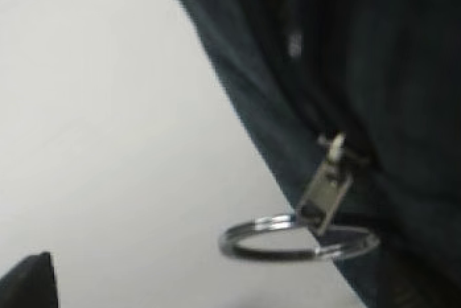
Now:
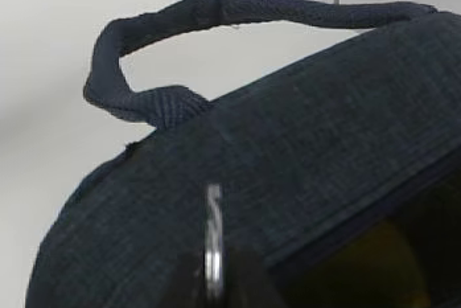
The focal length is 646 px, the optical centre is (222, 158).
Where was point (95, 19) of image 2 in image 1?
out of view
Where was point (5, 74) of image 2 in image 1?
out of view
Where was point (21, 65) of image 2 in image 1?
out of view
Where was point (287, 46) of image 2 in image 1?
out of view
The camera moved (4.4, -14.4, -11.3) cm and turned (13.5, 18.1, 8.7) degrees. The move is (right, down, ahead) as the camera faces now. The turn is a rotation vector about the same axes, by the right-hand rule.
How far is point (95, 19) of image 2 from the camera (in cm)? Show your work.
Match in image 1: out of view, so can't triangulate
Estimated depth ~ 62.4 cm
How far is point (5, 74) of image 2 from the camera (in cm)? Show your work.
Match in image 1: out of view, so can't triangulate
Estimated depth ~ 58.0 cm
